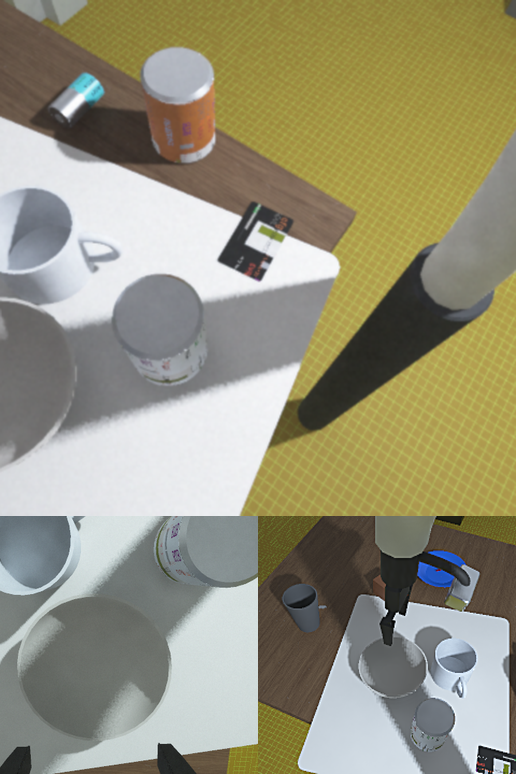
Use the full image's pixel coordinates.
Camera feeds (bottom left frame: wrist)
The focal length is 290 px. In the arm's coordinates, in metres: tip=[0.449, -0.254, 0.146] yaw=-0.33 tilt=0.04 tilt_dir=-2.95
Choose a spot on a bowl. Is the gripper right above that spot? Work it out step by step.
Bowl: pixel (94, 666)
Going straight down, the gripper lands at: (97, 656)
Error right in the picture ≈ -0.004 m
Error up in the picture ≈ -0.013 m
Picture right, in the arm's axes = (cos(yaw), sin(yaw)) = (cos(-0.33), sin(-0.33)) = (0.946, -0.324)
Picture up, in the arm's axes = (-sin(yaw), cos(yaw)) = (0.324, 0.946)
Move = error right × picture right + error up × picture up = -0.004 × (0.946, -0.324) + (-0.013) × (0.324, 0.946) = (-0.008, -0.011) m
New position = tip + move = (0.449, -0.254) + (-0.008, -0.011) = (0.441, -0.265) m
Distance to move = √((-0.008)² + (-0.011)²) = 0.014 m
Lined up (within 0.02 m)? 0.014 < 0.02, so yes
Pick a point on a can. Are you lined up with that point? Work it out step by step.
Can: pixel (217, 548)
Going straight down, the gripper lands at: (97, 656)
Error right in the picture ≈ 0.087 m
Error up in the picture ≈ 0.108 m
Picture right, in the arm's axes = (cos(yaw), sin(yaw)) = (cos(-0.33), sin(-0.33)) = (0.946, -0.324)
Picture up, in the arm's axes = (-sin(yaw), cos(yaw)) = (0.324, 0.946)
Move = error right × picture right + error up × picture up = 0.087 × (0.946, -0.324) + 0.108 × (0.324, 0.946) = (0.117, 0.074) m
New position = tip + move = (0.449, -0.254) + (0.117, 0.074) = (0.566, -0.180) m
Distance to move = √(0.117² + 0.074²) = 0.138 m
Lined up (within 0.02 m)? 0.138 ≥ 0.02, so no
